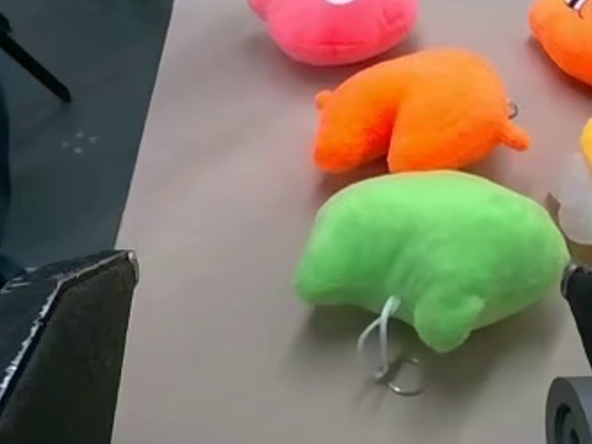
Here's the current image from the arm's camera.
nearer the camera? the spot at pixel (471, 296) or the spot at pixel (509, 161)
Answer: The spot at pixel (471, 296) is nearer.
Which of the two, the spot at pixel (227, 129) or the spot at pixel (339, 411), is further from the camera?
Answer: Looks like the spot at pixel (227, 129).
What's the depth of the spot at pixel (396, 43) in this frame, in millimeters?
Answer: Somewhere near 471 millimetres.
Please report the distance between the lens and the spot at pixel (394, 423). In millimeters, please.
Answer: It's 264 millimetres away.
How far from the spot at pixel (396, 43) is the spot at pixel (509, 161), in millimeters?
Answer: Somewhere around 142 millimetres.
Could you estimate how far the spot at pixel (34, 325) is from the camera, in millimeters?
Answer: Roughly 69 millimetres.
How far is it from the spot at pixel (339, 411) over to the spot at pixel (34, 325), in millimeters?
Answer: Just about 214 millimetres.
In the actual world, the spot at pixel (394, 423) is how far from the spot at pixel (227, 129), in millimeters?
Answer: 208 millimetres or so.
